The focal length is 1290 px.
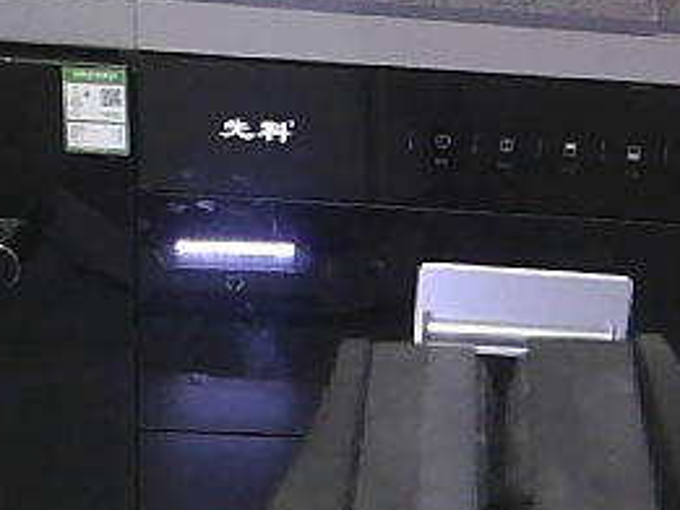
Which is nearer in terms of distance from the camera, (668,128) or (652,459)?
(652,459)

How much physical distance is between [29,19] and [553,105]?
14.80 inches

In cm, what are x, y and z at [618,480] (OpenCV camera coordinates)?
(2.0, 1.6, 9.4)

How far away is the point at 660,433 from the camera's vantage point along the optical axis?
99mm

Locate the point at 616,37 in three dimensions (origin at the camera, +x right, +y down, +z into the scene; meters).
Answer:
(0.196, -0.154, 0.895)

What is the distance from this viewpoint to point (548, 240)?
3.184ft

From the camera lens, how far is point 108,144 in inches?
37.82

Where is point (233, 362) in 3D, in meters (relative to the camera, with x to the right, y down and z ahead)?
(-0.081, 0.082, 1.039)

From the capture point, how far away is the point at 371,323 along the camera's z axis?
39.74 inches

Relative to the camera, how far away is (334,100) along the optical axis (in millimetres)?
936

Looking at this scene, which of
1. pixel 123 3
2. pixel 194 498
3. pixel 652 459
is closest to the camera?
pixel 652 459

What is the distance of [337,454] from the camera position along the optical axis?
0.325 feet

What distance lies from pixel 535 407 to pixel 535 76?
83.4 centimetres

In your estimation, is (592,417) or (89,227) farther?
(89,227)

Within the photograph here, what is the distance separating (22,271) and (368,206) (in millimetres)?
249

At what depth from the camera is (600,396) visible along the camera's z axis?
4.19 inches

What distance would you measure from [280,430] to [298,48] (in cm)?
31.8

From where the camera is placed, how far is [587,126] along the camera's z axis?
3.044ft

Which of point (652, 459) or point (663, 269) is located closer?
point (652, 459)

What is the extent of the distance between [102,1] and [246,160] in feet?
0.499

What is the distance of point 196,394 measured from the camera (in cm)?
105.3

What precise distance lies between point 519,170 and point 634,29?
13.6cm

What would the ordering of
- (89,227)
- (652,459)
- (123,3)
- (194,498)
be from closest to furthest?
(652,459), (123,3), (89,227), (194,498)
